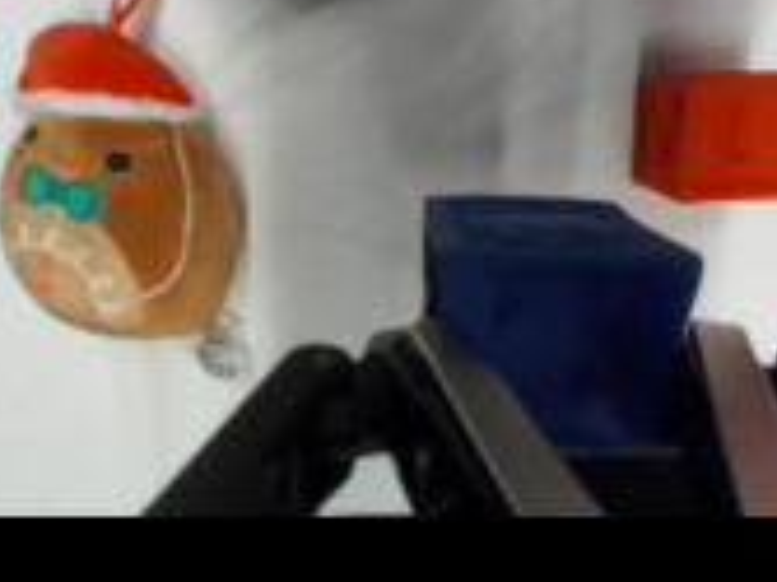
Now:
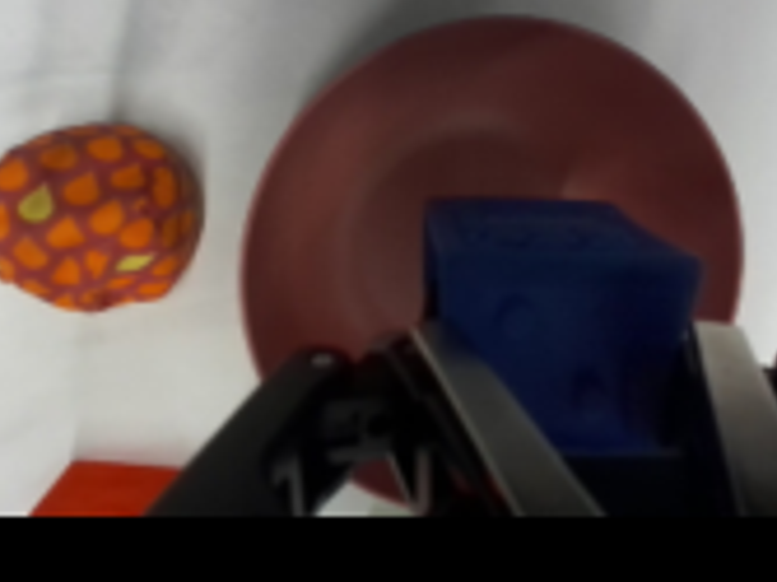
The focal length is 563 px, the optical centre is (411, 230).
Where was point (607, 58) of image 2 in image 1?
out of view
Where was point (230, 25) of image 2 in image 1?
out of view
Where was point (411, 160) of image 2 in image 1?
out of view
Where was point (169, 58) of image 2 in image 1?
out of view
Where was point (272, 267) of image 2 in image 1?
out of view
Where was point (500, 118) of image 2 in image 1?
out of view
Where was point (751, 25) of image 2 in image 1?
out of view
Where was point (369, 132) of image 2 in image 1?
out of view
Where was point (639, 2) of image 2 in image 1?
out of view
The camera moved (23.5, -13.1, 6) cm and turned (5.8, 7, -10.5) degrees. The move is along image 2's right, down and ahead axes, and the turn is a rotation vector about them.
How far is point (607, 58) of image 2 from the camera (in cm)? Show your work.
In image 1: out of view, so can't triangulate
Depth by eye: about 18.6 cm
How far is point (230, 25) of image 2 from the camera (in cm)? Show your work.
In image 1: out of view, so can't triangulate
Depth by eye: about 22.2 cm
